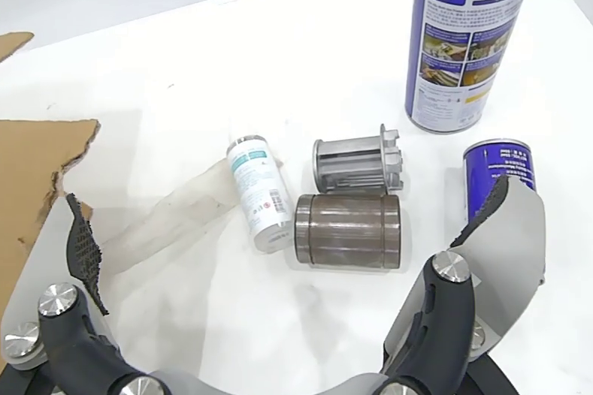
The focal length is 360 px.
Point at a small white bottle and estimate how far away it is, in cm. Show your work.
Pixel: (265, 204)
Edge pixels: (244, 136), (280, 249)
Apparent size = √((280 - 244)² + (249 - 136)²) = 119 px
True size ≈ 10.1 cm
Distance = focal length × true size / apparent size = 360 × 10.1 / 119 = 30.6 cm
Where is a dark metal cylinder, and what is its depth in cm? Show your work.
Pixel: (336, 229)
Edge pixels: (294, 231), (400, 231)
Apparent size = 400 - 294 = 106 px
True size ≈ 7.1 cm
Distance = focal length × true size / apparent size = 360 × 7.1 / 106 = 24.1 cm
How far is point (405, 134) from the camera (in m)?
0.32
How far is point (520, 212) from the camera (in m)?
0.09
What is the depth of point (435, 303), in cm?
7.6
